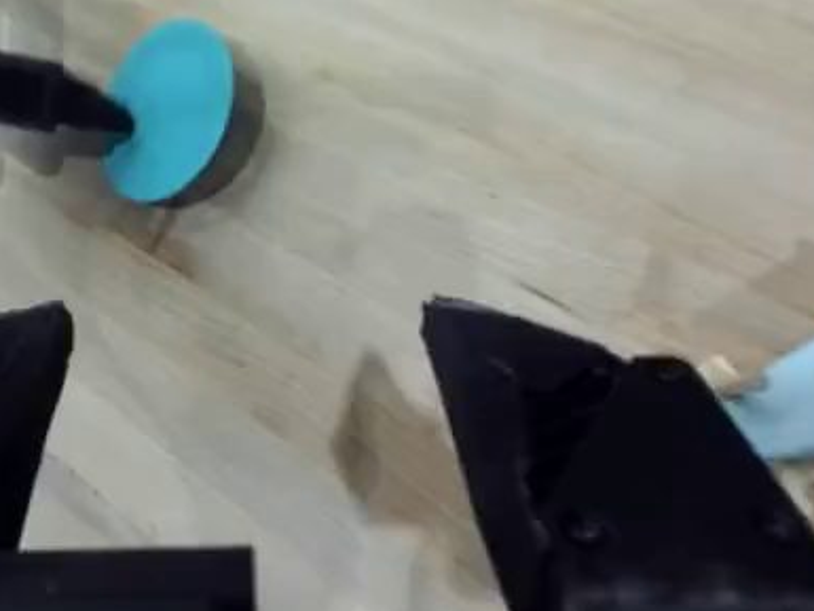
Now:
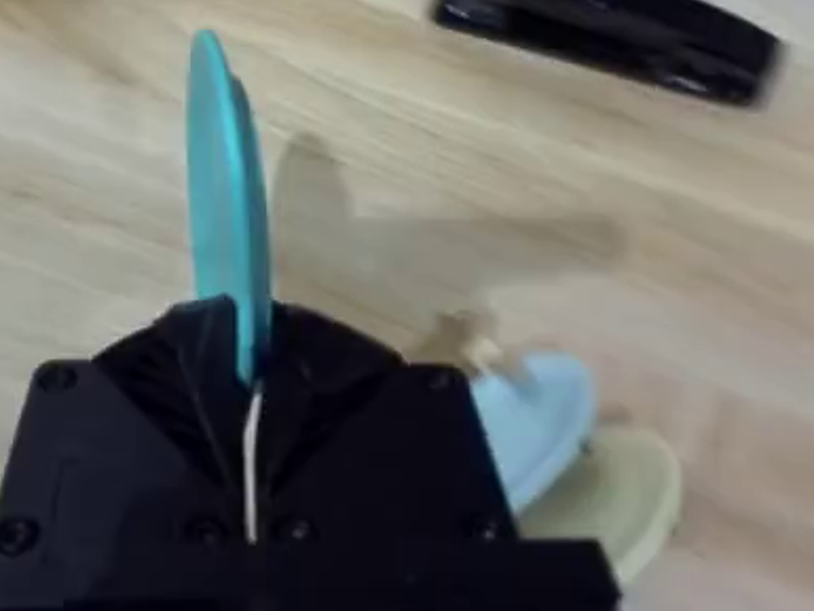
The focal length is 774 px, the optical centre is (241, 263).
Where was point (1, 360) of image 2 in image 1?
[279, 231]
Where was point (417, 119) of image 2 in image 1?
[792, 9]
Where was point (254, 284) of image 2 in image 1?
moved
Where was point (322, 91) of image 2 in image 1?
out of view
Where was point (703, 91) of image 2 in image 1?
out of view
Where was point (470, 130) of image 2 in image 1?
out of view
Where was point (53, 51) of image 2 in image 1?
out of view
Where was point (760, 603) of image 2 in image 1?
out of view
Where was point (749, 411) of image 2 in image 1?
out of view
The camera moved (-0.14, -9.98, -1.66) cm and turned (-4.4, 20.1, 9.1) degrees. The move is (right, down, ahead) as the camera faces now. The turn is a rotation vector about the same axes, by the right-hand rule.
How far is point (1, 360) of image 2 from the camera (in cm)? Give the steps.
Same point in image 1: (279, 231)
Lens distortion: small
Without the rotation = (279, 231) rotated by (4.4, -20.1, -9.1) degrees = (-10, 184)
Disparity in y = 184 − 360 = -176 px
Pixels from centre = 184 − 263 = -79 px
Depth = (focal length × move down − pixels from centre × move ahead) / disparity = (774 × (-9.98) − (-79) × (-1.66)) / (-176) = (-7724.52 − 131.14) / (-176) = -7855.66 / (-176) = 44.6 cm
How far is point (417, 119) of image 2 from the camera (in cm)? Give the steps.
Same point in image 1: (792, 9)
Lens distortion: small
Without the rotation = (792, 9) rotated by (4.4, -20.1, -9.1) degrees = (421, -69)
Disparity in y = -69 − 119 = -188 px
Pixels from centre = -69 − 263 = -332 px
Depth = (focal length × move down − pixels from centre × move ahead) / disparity = (774 × (-9.98) − (-332) × (-1.66)) / (-188) = (-7724.52 − 551.12) / (-188) = -8275.64 / (-188) = 44.0 cm
